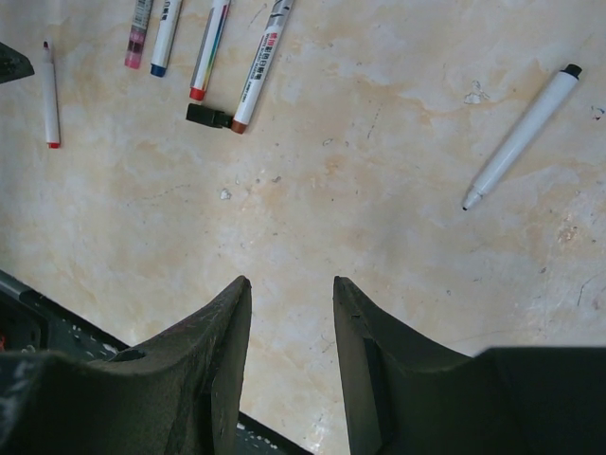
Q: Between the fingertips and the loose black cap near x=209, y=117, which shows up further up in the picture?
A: The loose black cap near x=209, y=117.
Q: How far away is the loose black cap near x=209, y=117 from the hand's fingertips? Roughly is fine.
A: Approximately 15 centimeters.
